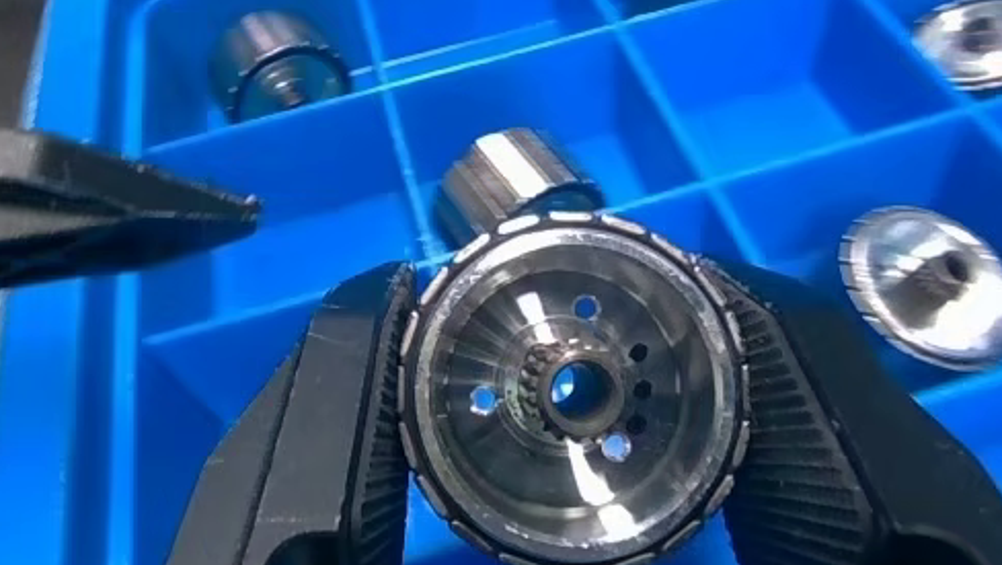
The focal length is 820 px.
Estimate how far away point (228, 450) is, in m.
0.066
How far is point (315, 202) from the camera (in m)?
0.197
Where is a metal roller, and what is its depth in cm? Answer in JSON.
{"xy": [577, 389], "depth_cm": 8.3}
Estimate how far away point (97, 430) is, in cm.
12.3
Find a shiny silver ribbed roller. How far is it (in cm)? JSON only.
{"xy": [514, 173], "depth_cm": 16.8}
